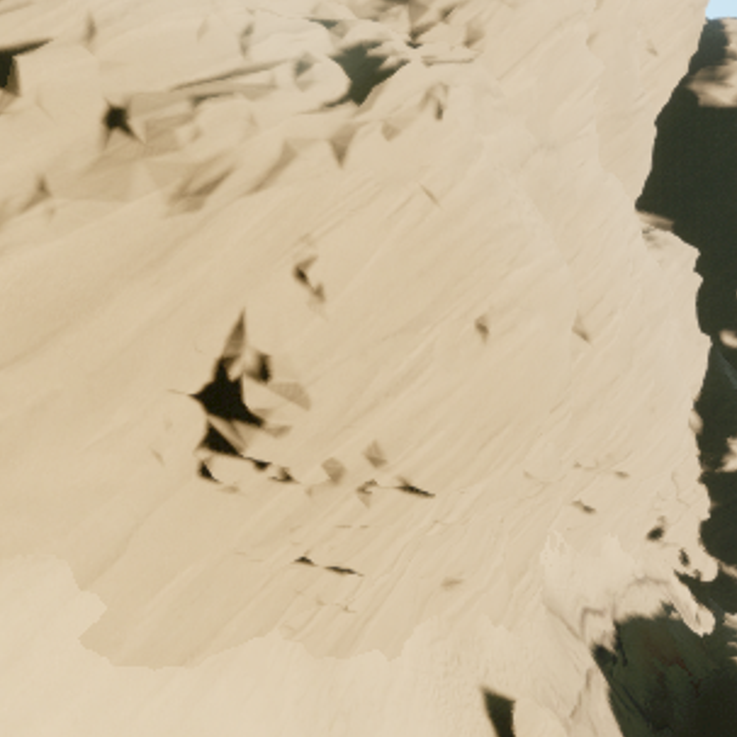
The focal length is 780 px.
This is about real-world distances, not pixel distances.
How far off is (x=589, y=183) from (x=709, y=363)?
33228 millimetres

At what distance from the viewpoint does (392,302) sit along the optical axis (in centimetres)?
1538

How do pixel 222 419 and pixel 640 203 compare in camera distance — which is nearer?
pixel 222 419

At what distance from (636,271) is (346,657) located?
75.3ft

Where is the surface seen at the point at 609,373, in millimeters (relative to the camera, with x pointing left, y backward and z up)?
(-10118, -31550, -221)

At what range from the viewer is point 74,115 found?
14.4m

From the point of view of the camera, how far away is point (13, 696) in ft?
40.5

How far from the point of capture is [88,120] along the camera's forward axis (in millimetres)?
14517

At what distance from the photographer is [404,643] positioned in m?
23.6

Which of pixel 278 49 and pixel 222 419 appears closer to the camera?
pixel 222 419

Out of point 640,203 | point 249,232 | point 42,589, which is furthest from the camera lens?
point 640,203

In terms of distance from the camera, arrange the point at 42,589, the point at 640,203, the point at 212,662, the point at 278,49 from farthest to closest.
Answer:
1. the point at 640,203
2. the point at 278,49
3. the point at 212,662
4. the point at 42,589

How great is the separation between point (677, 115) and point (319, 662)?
52458 mm

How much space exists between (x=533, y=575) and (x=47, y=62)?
25.6m

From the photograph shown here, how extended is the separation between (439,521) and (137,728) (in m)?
8.79

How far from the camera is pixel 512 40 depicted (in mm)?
20889

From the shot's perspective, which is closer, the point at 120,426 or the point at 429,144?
the point at 120,426

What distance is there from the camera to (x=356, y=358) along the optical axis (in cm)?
1488

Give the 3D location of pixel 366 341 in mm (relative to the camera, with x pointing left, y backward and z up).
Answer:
(-22, -15153, 500)

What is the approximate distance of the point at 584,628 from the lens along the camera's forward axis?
36.8m

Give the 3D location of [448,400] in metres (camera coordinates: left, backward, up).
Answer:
(-1.71, -15.89, -0.66)

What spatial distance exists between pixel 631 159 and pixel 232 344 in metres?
33.0

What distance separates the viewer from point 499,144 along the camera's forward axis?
19133 mm
